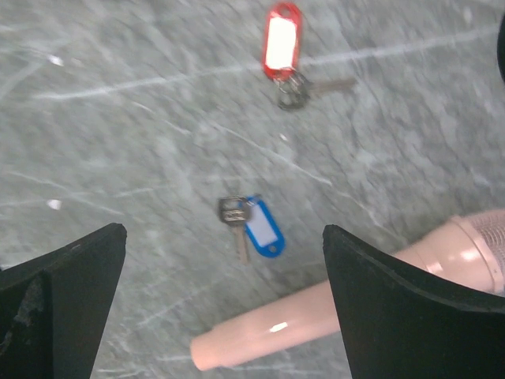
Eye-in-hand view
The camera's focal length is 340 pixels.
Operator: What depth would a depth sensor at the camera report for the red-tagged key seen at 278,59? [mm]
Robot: 225
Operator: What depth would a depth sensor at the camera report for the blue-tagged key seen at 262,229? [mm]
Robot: 249
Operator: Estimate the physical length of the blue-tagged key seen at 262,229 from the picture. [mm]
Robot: 39
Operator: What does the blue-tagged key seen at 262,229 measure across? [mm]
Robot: 22
